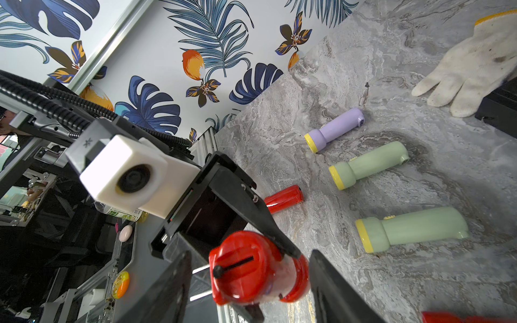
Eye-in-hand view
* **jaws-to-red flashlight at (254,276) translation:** 1 millimeter right, 9 millimeters down and 2 millimeters back
